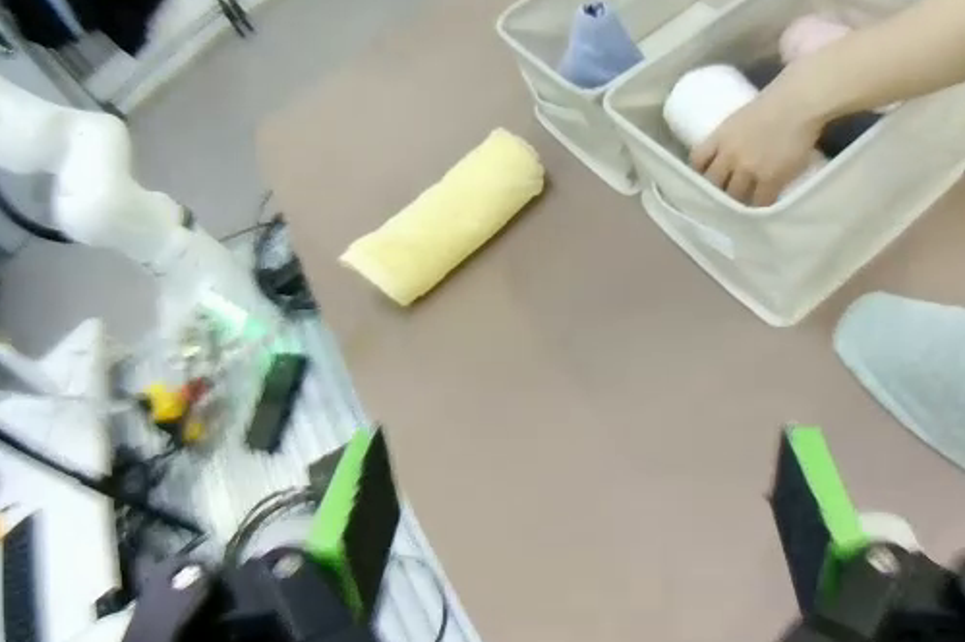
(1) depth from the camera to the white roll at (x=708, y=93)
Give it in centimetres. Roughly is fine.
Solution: 58 cm.
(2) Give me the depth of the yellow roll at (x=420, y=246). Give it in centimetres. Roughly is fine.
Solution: 70 cm.
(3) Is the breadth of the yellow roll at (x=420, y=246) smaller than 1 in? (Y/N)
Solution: N.
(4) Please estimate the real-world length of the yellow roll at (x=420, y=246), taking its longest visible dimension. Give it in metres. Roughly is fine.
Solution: 0.22 m.
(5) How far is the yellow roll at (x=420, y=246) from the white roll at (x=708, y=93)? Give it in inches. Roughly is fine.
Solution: 13 in.
